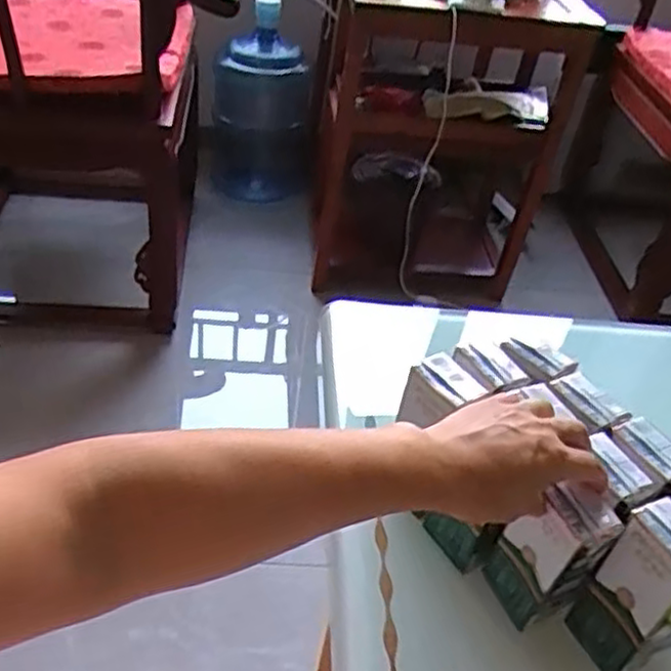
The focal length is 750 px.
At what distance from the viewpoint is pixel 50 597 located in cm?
27.5

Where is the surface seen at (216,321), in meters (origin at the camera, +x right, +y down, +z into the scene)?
(-0.400, -0.047, 2.487)

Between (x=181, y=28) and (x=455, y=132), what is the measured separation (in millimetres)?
586

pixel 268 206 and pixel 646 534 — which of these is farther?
pixel 268 206

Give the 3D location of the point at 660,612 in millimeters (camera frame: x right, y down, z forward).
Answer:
(215, 184, 508)

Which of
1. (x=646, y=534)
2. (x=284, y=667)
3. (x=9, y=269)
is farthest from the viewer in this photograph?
(x=9, y=269)

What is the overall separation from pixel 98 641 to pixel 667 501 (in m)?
0.772

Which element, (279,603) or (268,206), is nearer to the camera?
(279,603)

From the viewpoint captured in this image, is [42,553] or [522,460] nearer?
[42,553]

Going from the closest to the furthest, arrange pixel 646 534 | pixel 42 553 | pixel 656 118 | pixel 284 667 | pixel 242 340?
pixel 42 553 < pixel 646 534 < pixel 284 667 < pixel 656 118 < pixel 242 340

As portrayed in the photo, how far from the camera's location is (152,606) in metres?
1.020

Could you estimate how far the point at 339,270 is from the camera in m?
1.741

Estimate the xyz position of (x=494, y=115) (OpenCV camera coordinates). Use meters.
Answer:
(0.335, -0.467, 1.618)

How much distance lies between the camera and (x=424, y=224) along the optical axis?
1.809m

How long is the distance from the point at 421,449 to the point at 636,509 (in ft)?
0.604

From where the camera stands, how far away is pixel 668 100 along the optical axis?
168.4 cm

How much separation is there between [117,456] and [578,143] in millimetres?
2116

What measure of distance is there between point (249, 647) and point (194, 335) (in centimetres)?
166.2

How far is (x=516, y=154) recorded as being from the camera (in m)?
1.724

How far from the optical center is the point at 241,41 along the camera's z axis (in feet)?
5.894

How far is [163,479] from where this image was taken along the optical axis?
32.1 cm

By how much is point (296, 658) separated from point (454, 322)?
506mm

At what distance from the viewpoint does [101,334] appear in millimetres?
1455
